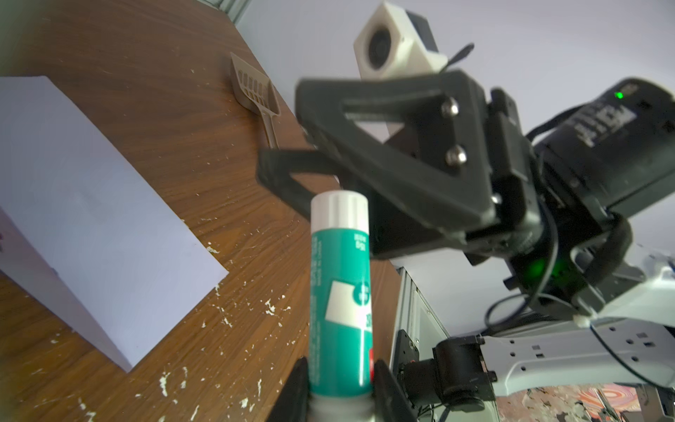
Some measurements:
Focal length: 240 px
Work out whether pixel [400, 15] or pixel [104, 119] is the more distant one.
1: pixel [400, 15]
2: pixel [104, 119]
2
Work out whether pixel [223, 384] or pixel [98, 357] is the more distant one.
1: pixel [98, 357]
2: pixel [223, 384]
2
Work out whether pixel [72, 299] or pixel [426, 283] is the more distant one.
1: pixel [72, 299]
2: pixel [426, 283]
2
